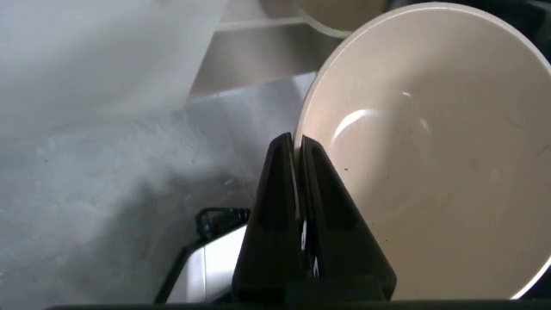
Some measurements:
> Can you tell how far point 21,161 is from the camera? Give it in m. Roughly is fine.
0.57 m or so.
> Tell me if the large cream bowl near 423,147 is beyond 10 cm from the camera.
Yes
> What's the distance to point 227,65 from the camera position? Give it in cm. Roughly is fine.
That's 64 cm.
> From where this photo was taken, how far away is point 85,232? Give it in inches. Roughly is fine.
Looks like 24 in.
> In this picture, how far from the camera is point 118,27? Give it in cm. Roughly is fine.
Somewhere near 24 cm.
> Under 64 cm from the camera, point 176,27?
Yes
